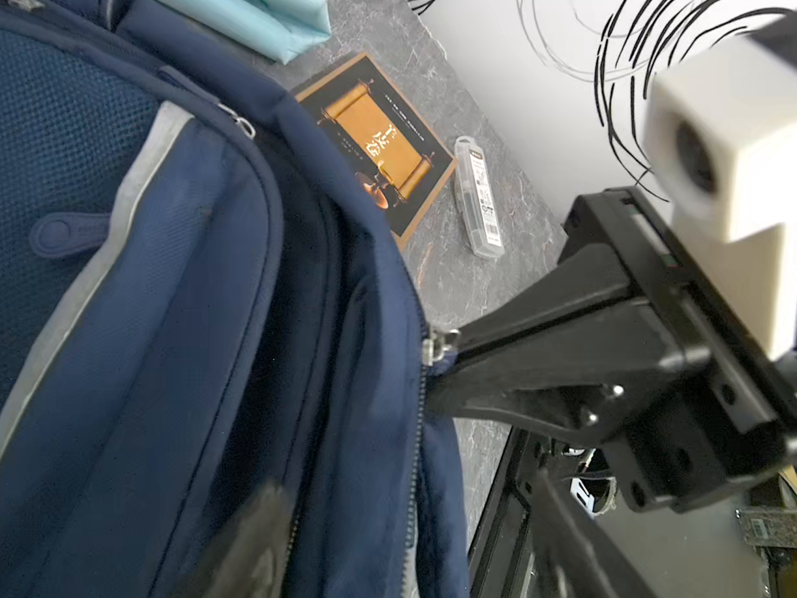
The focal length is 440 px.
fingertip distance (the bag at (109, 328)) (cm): 9.8
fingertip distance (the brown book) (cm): 35.4
